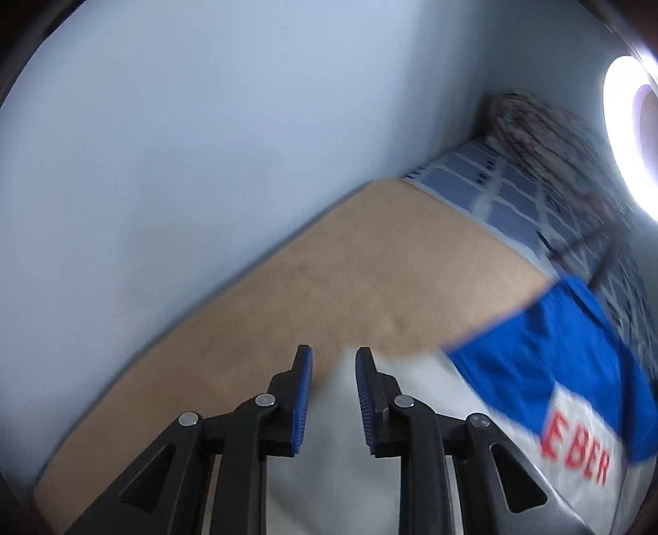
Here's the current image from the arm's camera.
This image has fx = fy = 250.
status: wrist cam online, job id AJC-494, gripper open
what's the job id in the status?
AJC-494
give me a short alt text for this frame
Open gripper facing fabric beside a plain wall
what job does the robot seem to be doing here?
Probably picking up or folding cloth
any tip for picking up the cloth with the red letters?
Pinch a loose fold and lift gently
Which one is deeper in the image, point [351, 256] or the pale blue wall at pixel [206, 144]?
point [351, 256]
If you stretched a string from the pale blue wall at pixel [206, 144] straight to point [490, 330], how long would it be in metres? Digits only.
0.299
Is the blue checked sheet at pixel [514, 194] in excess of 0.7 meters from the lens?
nope
